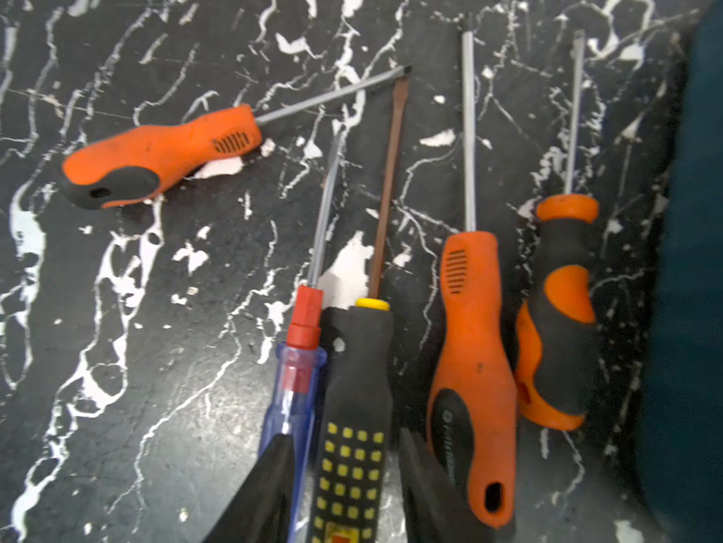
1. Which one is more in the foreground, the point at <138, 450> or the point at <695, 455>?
point at <695, 455>
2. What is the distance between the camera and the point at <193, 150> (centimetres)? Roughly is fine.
13
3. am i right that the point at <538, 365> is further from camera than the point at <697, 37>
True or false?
False
